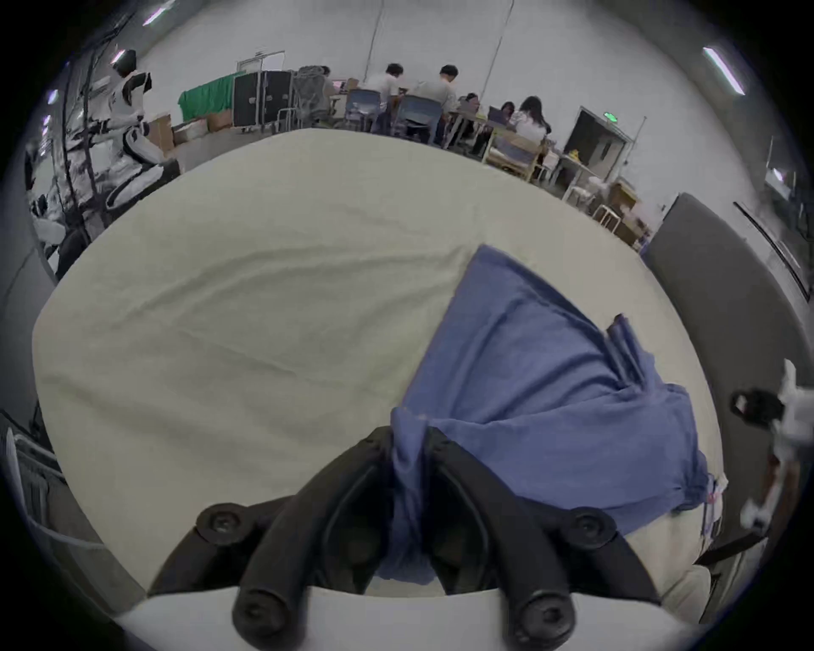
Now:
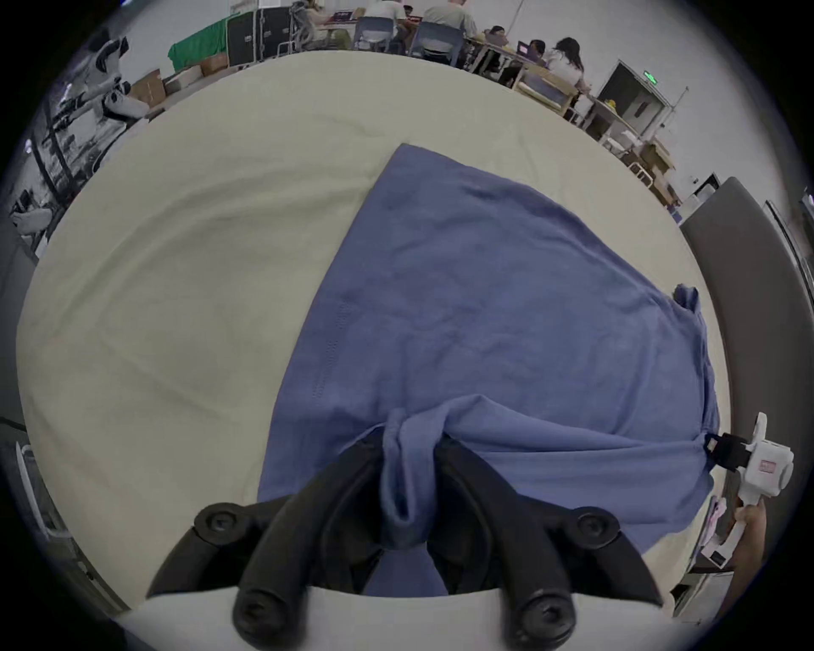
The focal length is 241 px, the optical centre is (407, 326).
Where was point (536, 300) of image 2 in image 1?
[455, 308]
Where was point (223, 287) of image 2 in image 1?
[286, 300]
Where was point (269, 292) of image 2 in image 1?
[313, 303]
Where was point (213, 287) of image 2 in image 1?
[280, 299]
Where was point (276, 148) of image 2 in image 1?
[305, 226]
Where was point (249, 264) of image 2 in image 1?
[301, 290]
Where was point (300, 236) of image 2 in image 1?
[328, 279]
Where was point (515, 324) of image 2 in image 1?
[442, 320]
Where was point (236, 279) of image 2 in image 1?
[294, 296]
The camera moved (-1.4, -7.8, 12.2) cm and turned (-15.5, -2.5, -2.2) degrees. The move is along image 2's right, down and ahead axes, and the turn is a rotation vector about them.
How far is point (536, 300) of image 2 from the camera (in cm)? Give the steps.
Match in image 1: (455, 308)
Lens distortion: too large to triangulate
Depth by eye ≈ 14.7 cm
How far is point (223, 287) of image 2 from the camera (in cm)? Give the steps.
Match in image 1: (286, 300)
Lens distortion: too large to triangulate
Depth by eye ≈ 11.4 cm
